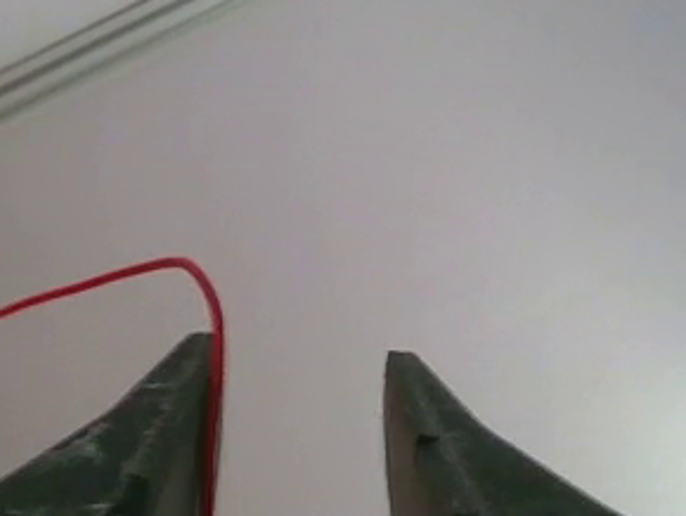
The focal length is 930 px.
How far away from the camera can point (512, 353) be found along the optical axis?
2.762 ft

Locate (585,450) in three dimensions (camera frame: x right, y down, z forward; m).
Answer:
(0.217, 0.173, 0.839)

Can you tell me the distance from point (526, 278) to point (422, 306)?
0.324 feet

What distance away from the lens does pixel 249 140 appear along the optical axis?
0.85 meters

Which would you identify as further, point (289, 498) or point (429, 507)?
point (289, 498)

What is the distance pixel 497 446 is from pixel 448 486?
0.01 metres

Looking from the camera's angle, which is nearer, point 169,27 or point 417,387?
point 417,387

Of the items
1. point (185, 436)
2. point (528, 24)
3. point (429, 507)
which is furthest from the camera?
point (528, 24)

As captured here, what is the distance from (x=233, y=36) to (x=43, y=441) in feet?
1.33

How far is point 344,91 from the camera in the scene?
0.86m

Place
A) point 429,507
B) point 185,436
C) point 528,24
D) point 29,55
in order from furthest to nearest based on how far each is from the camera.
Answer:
point 528,24, point 29,55, point 185,436, point 429,507

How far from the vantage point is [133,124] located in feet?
2.76

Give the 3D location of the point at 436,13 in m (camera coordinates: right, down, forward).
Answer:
(0.087, -0.230, 0.870)

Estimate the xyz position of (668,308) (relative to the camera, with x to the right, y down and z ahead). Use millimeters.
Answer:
(296, 46, 855)

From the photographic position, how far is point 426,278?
0.84 m

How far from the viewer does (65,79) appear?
2.715 feet

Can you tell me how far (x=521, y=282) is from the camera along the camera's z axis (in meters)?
0.85

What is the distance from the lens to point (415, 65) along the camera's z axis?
86.4 cm

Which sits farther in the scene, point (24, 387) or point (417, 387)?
point (24, 387)

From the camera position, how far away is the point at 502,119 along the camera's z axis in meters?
0.86

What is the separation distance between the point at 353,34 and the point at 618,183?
0.28m

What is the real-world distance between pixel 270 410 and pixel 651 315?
356mm

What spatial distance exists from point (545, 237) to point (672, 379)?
172 millimetres
